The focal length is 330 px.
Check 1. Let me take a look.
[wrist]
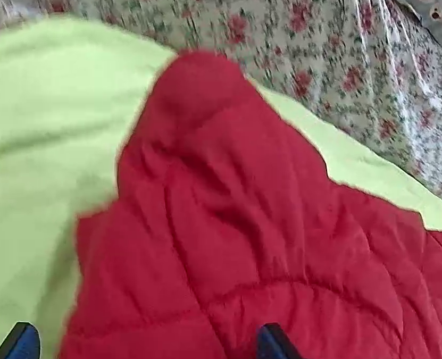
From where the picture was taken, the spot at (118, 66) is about 37.7 centimetres away.
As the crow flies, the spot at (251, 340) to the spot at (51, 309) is 13.0 centimetres.
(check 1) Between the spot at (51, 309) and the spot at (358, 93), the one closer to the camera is the spot at (51, 309).
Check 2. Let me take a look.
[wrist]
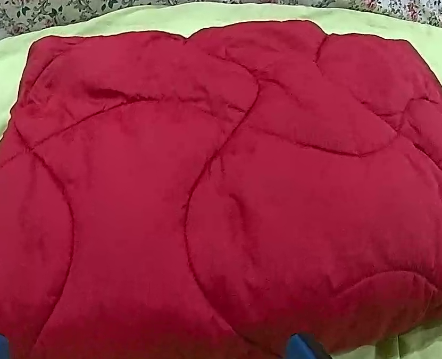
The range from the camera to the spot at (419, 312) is 17.4 centimetres.
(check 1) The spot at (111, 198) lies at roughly 26.3 centimetres from the camera.
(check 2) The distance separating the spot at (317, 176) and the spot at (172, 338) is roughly 11.7 centimetres.
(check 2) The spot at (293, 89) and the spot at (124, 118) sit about 12.5 centimetres from each other.
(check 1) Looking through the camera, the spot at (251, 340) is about 11.9 centimetres away.
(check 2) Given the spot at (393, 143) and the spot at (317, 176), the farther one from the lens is the spot at (393, 143).
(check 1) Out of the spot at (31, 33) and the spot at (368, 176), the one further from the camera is the spot at (368, 176).
